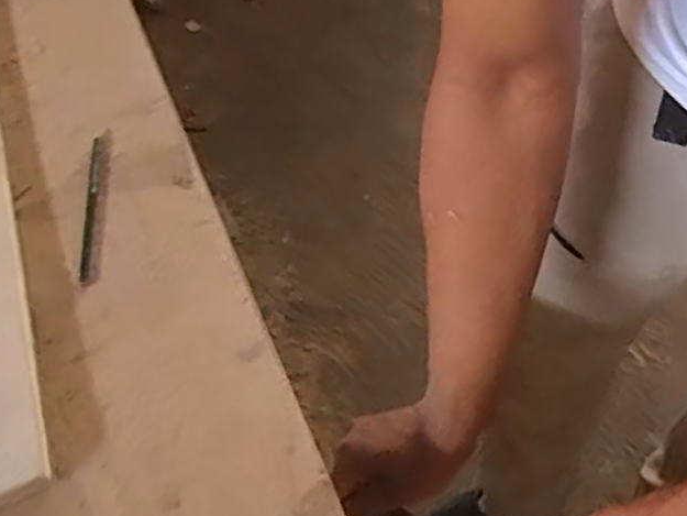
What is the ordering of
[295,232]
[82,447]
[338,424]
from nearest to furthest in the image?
1. [82,447]
2. [338,424]
3. [295,232]

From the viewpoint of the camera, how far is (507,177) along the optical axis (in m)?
0.457

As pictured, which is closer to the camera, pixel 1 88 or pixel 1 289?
pixel 1 289

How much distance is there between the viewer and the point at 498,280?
0.491 metres

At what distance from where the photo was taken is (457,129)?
0.449 metres

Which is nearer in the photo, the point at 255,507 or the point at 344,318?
the point at 255,507

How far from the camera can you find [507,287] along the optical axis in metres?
0.495

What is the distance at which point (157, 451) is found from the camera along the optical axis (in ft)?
1.709

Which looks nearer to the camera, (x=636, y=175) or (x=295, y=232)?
(x=636, y=175)

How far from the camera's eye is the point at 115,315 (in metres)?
0.588

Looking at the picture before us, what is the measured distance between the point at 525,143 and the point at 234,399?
0.862 feet

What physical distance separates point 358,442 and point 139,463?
0.155 metres

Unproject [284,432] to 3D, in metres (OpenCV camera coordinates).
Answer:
(-0.039, 0.117, 0.513)

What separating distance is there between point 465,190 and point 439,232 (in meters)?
0.037

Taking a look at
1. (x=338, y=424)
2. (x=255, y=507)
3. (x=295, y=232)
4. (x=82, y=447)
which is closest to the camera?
(x=255, y=507)

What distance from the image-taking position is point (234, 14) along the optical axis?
198.3cm

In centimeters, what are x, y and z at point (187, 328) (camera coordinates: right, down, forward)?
(-11.6, 5.2, 57.2)

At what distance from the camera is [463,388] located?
1.722 ft

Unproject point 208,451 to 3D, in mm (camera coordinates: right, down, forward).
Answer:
(-90, 129, 514)

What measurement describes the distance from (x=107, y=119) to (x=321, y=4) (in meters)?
1.340

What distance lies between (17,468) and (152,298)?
0.149m

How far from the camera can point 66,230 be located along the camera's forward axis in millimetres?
645

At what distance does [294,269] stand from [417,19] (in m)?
0.722
